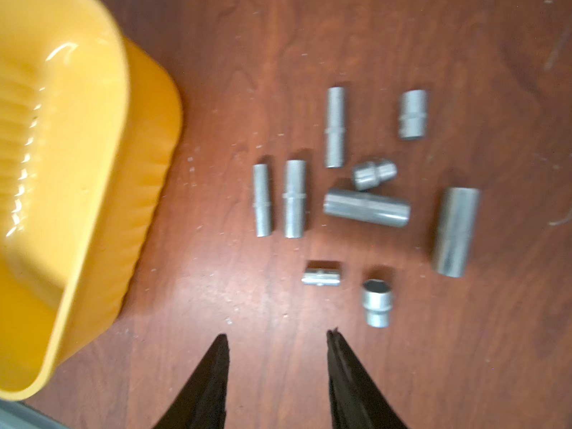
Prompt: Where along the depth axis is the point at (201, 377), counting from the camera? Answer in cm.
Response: From where the picture was taken, the point at (201, 377) is about 7.3 cm away.

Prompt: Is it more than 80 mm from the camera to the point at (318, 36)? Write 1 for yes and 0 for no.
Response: 1

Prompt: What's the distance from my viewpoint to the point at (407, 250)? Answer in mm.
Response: In camera coordinates, the point at (407, 250) has a depth of 154 mm.

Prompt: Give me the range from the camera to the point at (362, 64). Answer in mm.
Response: From the lens, the point at (362, 64) is about 149 mm away.

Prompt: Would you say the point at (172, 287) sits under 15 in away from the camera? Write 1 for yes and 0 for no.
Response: 1

